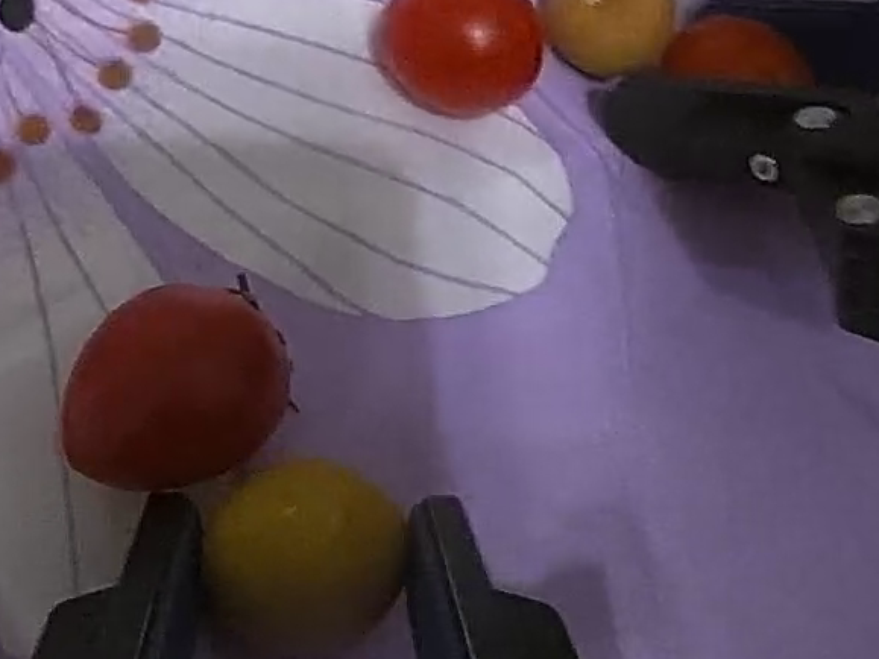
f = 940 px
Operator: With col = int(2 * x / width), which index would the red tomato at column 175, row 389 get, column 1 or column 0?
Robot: column 0
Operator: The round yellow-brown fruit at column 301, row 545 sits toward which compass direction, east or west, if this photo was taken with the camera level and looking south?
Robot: east
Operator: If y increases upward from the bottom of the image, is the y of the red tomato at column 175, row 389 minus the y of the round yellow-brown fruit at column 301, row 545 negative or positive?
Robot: positive
